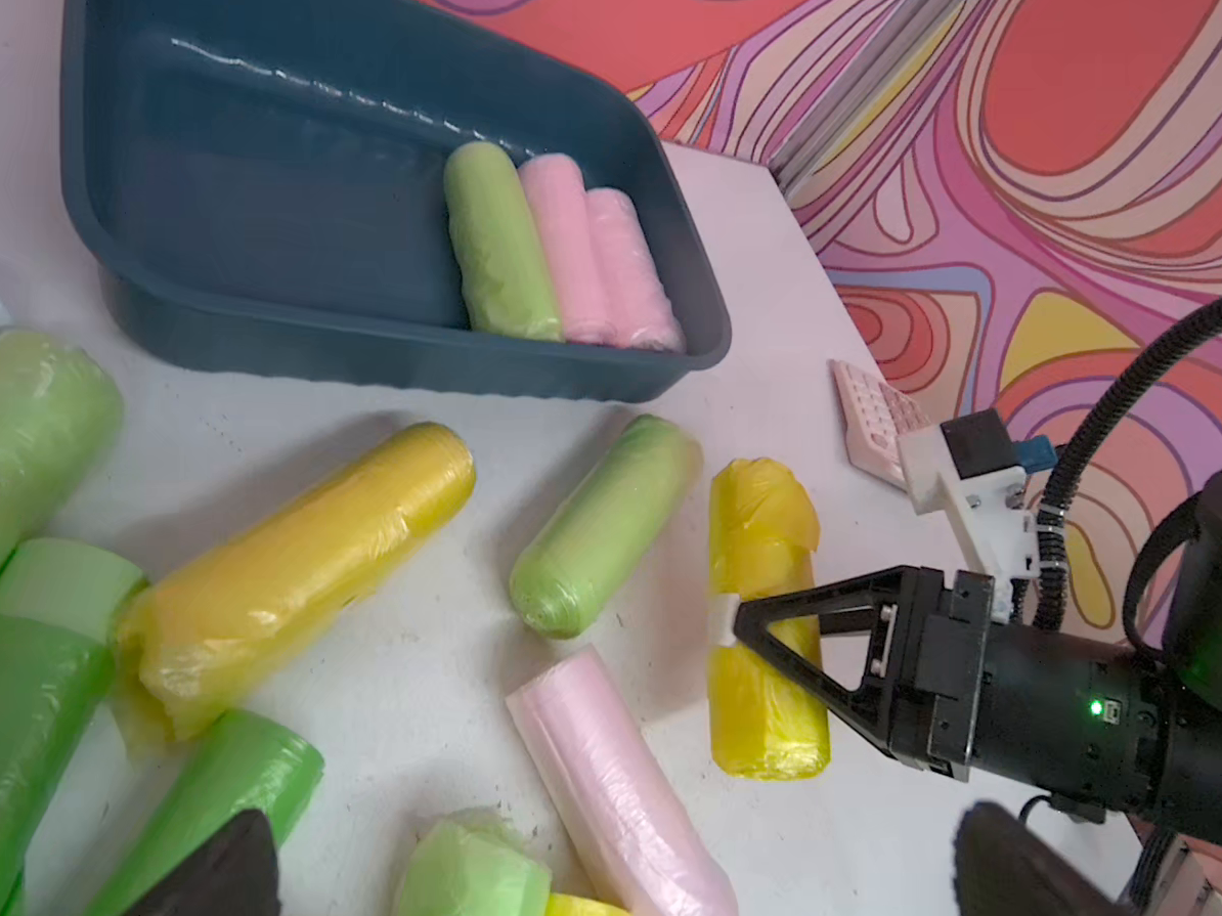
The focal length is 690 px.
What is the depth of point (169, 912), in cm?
7.6
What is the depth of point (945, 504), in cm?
31.2
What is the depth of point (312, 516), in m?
0.275
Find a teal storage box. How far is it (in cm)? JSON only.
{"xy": [282, 124], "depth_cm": 41.6}
